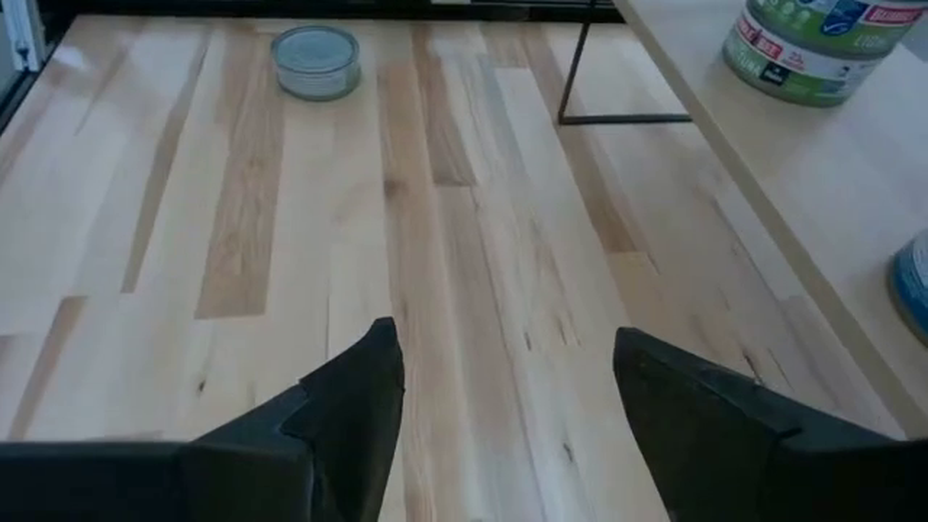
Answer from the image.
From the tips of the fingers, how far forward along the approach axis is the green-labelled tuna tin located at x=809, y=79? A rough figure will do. 8 in
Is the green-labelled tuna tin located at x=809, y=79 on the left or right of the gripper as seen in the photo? right
